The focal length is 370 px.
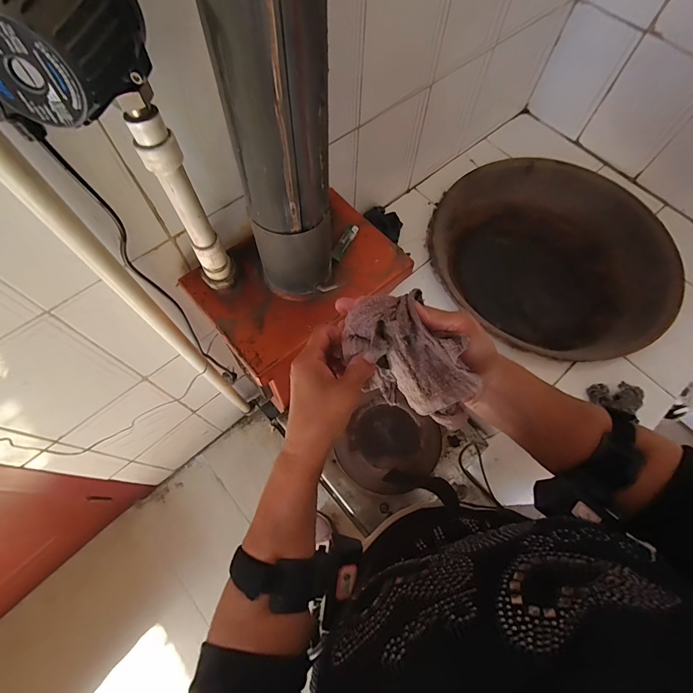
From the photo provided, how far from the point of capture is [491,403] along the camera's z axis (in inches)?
13.39

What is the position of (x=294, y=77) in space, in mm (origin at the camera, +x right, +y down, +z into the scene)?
(-45, -229, 318)

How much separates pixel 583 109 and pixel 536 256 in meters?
0.425

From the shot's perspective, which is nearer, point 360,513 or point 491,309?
point 360,513

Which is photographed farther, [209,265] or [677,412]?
[677,412]

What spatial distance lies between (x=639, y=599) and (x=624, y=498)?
5.37 inches

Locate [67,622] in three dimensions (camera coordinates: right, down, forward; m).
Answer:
(-0.876, 0.867, 1.173)

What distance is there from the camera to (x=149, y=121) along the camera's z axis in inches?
14.65

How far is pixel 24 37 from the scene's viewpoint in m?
0.232

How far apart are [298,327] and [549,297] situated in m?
0.751

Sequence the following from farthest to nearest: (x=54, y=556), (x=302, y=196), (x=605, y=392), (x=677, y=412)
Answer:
(x=677, y=412)
(x=54, y=556)
(x=605, y=392)
(x=302, y=196)

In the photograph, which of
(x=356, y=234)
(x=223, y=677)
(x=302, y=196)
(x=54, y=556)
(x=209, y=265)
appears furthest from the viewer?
(x=54, y=556)

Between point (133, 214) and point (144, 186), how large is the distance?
4.1 cm

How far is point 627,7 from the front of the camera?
33.21 inches

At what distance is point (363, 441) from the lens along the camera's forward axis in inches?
34.32

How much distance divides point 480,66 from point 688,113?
499 millimetres

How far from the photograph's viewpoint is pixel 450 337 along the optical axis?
12.67 inches

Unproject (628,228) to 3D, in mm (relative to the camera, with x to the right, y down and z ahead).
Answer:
(733, -307, 969)

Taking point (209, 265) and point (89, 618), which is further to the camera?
point (89, 618)

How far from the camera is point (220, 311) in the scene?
2.046ft

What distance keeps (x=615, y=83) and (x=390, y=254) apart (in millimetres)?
843

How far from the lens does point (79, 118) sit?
10.88 inches

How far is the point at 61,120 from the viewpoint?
0.278 metres
